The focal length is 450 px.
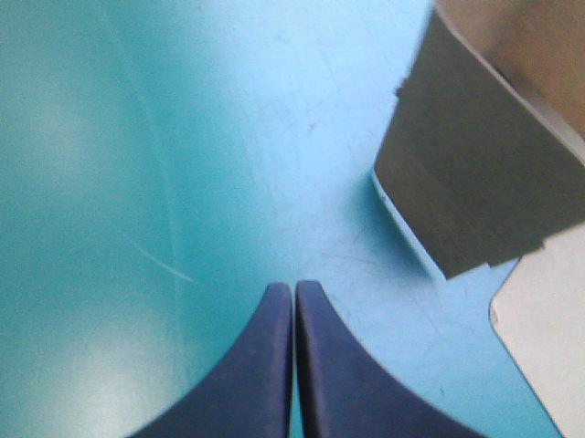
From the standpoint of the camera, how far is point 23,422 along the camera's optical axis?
0.31m

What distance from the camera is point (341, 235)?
1.137ft

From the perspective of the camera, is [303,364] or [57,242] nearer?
[303,364]

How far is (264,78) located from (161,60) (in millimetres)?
89

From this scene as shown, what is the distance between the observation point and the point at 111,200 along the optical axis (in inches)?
13.90

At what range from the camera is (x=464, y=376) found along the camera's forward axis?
0.32 meters

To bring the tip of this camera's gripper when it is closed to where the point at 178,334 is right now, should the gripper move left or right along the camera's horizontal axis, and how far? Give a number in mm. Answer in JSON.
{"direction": "left", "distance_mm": 81}

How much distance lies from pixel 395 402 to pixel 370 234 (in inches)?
11.21

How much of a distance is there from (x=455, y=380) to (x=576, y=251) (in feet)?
0.44

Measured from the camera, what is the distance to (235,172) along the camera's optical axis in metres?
0.36

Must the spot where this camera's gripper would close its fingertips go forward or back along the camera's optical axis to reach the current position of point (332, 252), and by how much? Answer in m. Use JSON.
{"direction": "forward", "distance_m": 0.223}

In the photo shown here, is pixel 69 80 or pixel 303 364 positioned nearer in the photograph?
pixel 303 364

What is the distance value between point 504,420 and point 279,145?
256mm

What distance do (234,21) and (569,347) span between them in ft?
1.20

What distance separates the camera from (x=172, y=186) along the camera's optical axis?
0.36 metres

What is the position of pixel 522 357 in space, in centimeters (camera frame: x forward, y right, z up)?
(32.5, 16.6, -11.5)

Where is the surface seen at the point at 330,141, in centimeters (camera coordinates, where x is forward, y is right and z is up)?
(36.5, 3.4, 4.4)

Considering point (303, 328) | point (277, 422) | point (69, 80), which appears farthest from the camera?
point (69, 80)

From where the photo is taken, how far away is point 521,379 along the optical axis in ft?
1.06

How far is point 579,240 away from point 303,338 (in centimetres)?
33.3

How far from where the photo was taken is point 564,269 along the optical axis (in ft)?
1.12

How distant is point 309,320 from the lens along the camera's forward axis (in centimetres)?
9.4

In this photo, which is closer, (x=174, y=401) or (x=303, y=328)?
(x=303, y=328)

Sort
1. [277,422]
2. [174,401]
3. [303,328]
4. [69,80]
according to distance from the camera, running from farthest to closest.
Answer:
[69,80] > [174,401] > [303,328] > [277,422]

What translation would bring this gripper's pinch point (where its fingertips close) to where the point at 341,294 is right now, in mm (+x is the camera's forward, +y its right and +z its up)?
(216, 37, -41)

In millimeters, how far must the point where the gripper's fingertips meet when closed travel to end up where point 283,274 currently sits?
221

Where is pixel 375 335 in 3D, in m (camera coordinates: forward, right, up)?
(0.329, 0.063, -0.101)
